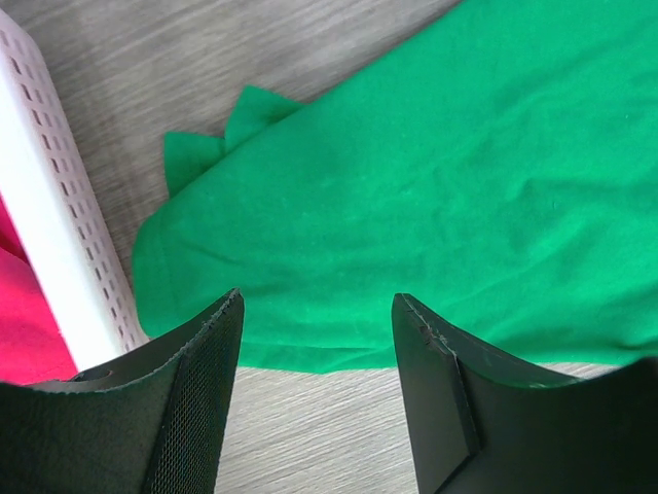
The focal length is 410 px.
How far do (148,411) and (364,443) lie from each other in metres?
0.251

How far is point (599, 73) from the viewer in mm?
210

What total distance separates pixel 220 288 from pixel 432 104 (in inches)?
5.65

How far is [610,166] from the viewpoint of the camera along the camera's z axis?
216 mm

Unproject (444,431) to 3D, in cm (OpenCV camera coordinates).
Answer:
(2.5, 4.0, 8.8)

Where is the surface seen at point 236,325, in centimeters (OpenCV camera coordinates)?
(-3.1, 2.6, 13.5)

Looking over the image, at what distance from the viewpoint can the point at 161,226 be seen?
0.685 ft

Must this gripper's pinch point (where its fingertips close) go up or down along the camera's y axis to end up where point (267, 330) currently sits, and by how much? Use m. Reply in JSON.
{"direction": "down", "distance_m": 0.026}

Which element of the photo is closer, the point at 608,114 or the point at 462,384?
the point at 462,384

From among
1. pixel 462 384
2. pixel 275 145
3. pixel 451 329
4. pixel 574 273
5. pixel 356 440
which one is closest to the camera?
pixel 462 384

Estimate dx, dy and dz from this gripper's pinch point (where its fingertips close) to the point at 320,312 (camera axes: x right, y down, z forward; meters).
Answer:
(-0.002, 0.017, 0.076)

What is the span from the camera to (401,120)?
7.84 inches

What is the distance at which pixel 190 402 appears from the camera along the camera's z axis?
88 mm

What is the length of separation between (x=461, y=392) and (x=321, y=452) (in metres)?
0.242

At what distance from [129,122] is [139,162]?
0.021m

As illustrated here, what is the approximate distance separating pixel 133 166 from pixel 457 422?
21.5cm

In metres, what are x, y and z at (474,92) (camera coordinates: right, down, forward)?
(0.072, -0.078, 0.200)

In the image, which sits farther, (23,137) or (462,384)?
(23,137)

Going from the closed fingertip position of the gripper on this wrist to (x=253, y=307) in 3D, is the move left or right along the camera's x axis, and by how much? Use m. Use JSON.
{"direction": "left", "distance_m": 0.038}

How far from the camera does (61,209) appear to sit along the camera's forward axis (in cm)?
12.9

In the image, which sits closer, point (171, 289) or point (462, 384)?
point (462, 384)

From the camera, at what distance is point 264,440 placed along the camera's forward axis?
0.282 m

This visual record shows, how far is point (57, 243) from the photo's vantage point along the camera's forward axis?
130 mm

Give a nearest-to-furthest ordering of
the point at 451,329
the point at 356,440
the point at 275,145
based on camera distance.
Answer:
the point at 451,329 → the point at 275,145 → the point at 356,440

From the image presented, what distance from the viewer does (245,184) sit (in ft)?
0.676

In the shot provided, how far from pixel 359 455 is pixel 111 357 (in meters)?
0.207

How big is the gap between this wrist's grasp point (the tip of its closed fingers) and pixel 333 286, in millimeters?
76
